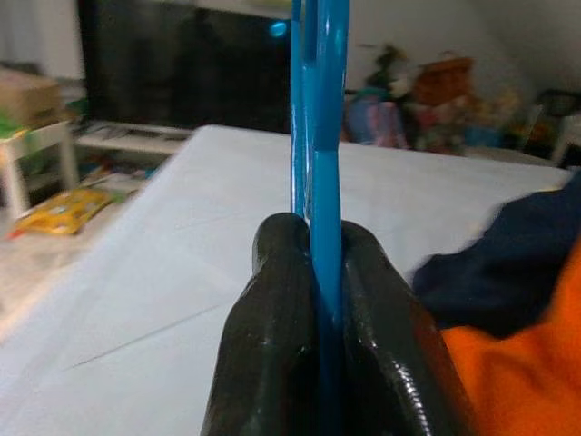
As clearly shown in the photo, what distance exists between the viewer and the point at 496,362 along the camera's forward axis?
166 mm

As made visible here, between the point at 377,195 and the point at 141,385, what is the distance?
38.8cm

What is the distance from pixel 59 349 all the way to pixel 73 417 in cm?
4.8

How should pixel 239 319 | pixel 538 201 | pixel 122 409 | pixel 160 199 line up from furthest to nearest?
pixel 160 199 > pixel 538 201 > pixel 122 409 > pixel 239 319

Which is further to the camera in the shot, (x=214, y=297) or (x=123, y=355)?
(x=214, y=297)

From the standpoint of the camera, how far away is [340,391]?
66mm

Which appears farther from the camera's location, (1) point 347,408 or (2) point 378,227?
(2) point 378,227

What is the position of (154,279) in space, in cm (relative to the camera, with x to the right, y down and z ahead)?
(-10.2, 4.5, 27.3)

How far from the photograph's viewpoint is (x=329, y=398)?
66 mm

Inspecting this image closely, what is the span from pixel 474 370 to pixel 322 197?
0.132 m

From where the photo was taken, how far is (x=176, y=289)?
266 mm

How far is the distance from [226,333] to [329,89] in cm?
5.2

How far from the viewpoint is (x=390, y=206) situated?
48.0 centimetres

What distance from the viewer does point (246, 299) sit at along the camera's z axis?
6.6 centimetres

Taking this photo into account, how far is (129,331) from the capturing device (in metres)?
0.223

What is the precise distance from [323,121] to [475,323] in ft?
0.520

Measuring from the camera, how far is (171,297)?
0.257 m

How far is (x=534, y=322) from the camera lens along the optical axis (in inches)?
7.23

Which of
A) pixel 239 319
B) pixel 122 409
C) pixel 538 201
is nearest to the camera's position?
pixel 239 319

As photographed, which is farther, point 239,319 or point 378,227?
point 378,227

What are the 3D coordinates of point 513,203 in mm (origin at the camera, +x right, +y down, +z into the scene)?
(140, -9, 233)

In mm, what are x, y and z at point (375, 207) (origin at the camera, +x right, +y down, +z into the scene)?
(104, -13, 467)

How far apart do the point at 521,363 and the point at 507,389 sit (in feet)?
0.063
